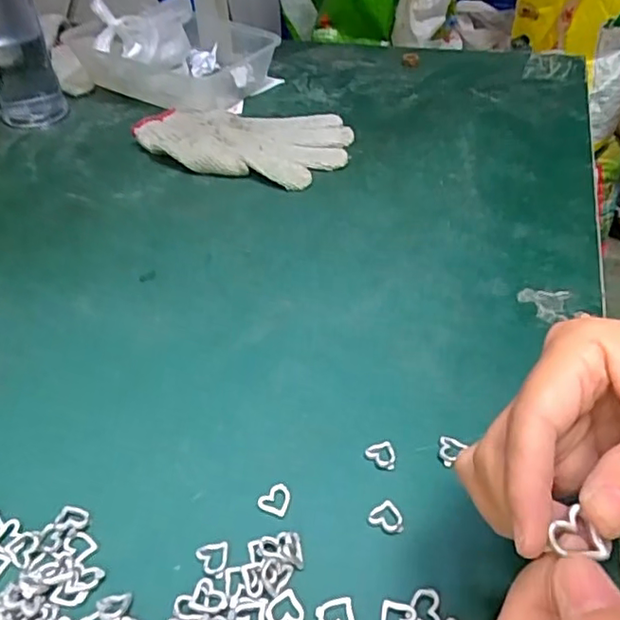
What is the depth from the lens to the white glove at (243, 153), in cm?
55.8
